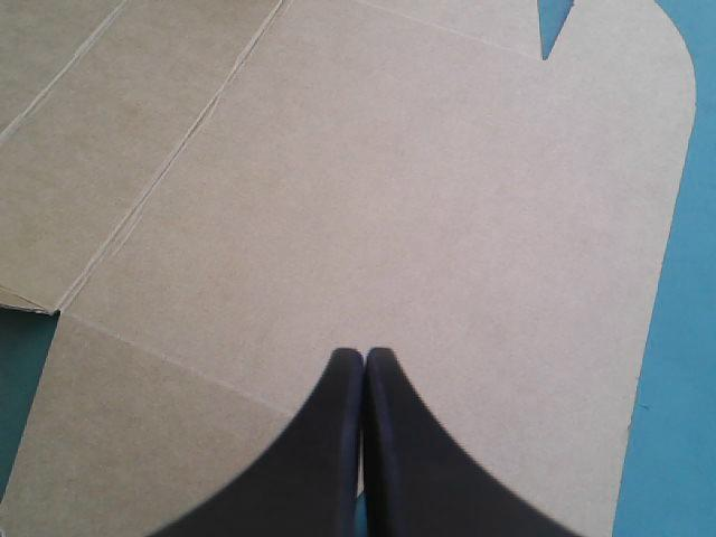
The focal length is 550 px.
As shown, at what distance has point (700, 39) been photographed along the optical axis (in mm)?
390

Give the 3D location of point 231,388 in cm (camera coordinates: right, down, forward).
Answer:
(-6.2, 7.2, 27.5)

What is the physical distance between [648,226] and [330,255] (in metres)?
0.185

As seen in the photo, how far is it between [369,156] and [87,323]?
18.2 cm

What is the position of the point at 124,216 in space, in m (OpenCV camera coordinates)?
(-0.131, -0.015, 0.313)

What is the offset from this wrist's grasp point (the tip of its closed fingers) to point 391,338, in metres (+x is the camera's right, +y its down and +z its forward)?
(0.017, 0.018, 0.166)

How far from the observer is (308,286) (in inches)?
11.78

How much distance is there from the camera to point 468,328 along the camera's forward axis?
0.293 m

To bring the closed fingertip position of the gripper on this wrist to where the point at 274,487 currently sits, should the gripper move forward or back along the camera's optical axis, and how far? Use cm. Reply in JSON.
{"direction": "back", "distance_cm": 5.3}

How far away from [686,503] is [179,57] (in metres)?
0.379

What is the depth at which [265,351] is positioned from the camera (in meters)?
0.283

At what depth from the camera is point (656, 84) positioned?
1.218 ft

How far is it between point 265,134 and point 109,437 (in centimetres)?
18.7

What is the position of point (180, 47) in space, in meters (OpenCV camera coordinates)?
(-0.117, -0.130, 0.369)

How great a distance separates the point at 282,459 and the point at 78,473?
22.6 centimetres

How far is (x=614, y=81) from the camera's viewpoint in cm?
37.1

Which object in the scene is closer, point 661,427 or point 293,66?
point 661,427

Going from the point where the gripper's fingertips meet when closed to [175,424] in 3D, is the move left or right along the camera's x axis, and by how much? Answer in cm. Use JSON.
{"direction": "left", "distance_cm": 8.8}

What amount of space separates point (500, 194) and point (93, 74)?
0.876 ft

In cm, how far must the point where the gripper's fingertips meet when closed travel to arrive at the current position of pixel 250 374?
16.8

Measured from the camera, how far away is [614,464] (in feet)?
0.872

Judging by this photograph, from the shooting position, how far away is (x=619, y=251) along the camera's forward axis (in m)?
0.316

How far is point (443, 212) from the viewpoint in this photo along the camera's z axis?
323mm

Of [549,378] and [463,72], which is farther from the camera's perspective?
[463,72]
